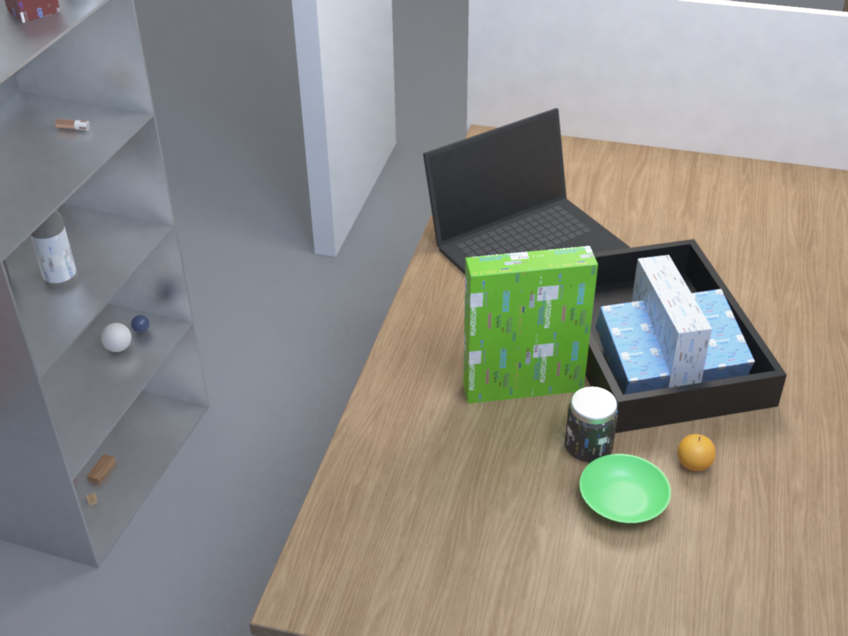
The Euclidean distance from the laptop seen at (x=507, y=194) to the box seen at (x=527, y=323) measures 0.5 m.
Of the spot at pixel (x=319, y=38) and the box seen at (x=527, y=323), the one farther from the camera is the spot at pixel (x=319, y=38).
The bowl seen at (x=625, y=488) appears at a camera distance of 1.8 m.
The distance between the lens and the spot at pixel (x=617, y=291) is 2.2 m.
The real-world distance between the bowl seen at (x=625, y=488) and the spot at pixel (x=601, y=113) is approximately 1.1 m.
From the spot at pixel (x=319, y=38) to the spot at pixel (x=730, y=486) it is 1.6 m.
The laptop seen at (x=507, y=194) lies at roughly 2.3 m from the camera.
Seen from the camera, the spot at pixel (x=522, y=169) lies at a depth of 2.3 m.
